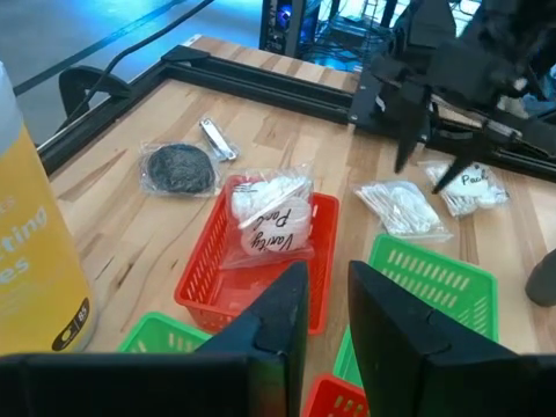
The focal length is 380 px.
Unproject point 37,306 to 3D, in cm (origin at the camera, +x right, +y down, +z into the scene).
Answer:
(-14.4, 5.9, 23.2)

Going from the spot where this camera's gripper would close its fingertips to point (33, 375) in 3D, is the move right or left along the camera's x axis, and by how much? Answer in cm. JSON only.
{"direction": "left", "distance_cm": 3.9}

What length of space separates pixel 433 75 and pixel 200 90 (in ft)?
1.366

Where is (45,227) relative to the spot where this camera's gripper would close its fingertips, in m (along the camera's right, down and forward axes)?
(-0.149, -0.009, 0.112)

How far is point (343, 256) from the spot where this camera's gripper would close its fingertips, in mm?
296

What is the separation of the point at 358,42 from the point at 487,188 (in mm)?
2684

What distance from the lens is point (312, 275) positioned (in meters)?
0.351

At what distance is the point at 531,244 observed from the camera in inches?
17.39

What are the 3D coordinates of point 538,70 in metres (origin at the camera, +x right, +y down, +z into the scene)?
(0.197, -0.105, 0.271)

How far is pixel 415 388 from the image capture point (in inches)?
2.37

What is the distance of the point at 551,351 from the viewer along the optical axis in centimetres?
34.0

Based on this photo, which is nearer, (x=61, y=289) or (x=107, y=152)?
(x=61, y=289)

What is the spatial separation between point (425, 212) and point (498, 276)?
10.6cm

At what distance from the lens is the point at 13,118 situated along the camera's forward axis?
18.5 centimetres

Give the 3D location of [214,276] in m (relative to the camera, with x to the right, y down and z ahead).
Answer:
(-0.058, 0.063, 0.351)

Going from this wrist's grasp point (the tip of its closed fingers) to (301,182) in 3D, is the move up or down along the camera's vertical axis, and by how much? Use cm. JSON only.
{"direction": "up", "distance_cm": 4.5}

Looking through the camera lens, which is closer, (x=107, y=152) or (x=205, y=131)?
(x=107, y=152)

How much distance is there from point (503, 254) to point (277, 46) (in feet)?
7.489

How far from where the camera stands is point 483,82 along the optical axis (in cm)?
26.2

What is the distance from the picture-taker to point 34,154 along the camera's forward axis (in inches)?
8.20

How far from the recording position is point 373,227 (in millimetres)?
435

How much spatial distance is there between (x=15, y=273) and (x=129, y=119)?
1.193ft

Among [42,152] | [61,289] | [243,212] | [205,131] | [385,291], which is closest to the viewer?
[385,291]

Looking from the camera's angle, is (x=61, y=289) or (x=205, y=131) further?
(x=205, y=131)

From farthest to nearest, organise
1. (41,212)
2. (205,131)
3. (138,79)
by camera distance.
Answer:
(138,79), (205,131), (41,212)

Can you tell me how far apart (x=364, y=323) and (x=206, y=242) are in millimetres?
254

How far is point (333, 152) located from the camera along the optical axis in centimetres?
53.3
